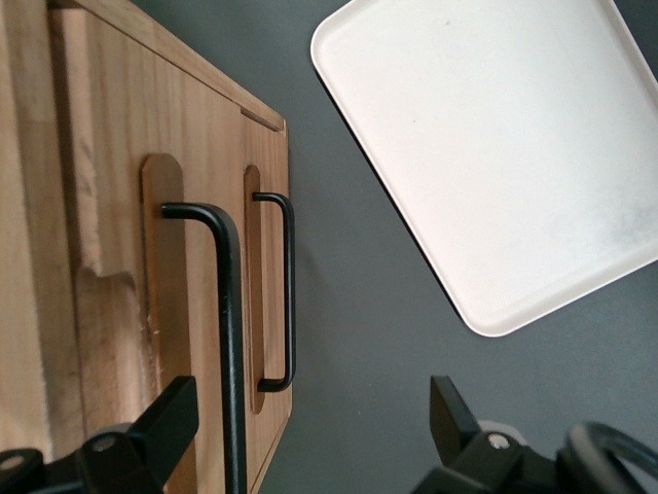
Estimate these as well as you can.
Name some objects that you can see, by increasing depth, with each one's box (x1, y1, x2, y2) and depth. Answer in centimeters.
- wooden cabinet: [0, 0, 291, 493], 14.6 cm
- white tray: [312, 0, 658, 337], 40.4 cm

